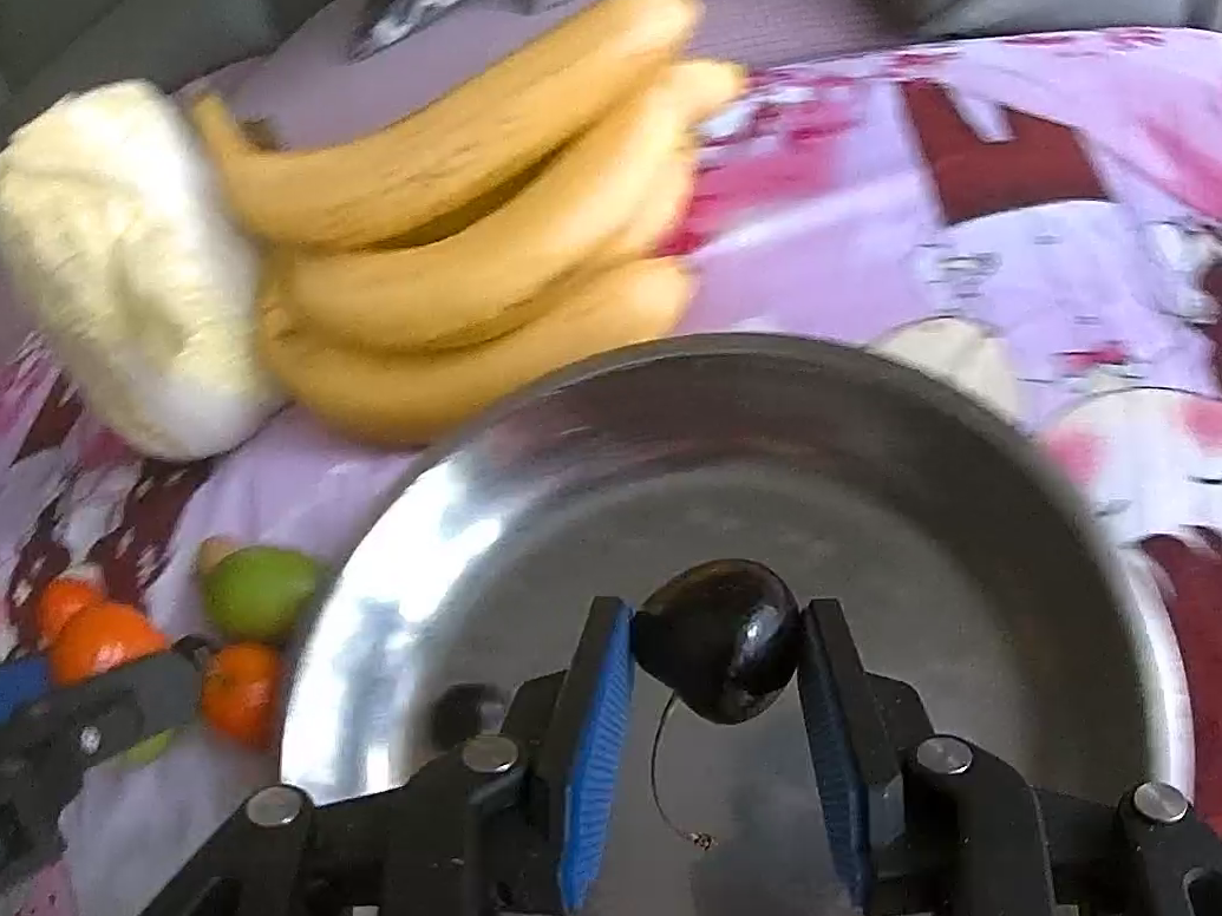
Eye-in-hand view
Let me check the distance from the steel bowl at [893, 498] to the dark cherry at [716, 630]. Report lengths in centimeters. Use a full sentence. The dark cherry at [716, 630] lies at a distance from the steel bowl at [893, 498] of about 10.5 centimeters.
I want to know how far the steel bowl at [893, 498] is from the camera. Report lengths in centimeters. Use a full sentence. The camera is separated from the steel bowl at [893, 498] by 20.5 centimeters.
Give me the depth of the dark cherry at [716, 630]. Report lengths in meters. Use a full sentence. In this image, the depth of the dark cherry at [716, 630] is roughly 0.115 meters.
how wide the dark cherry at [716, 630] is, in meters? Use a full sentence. The dark cherry at [716, 630] is approximately 0.027 meters in width.
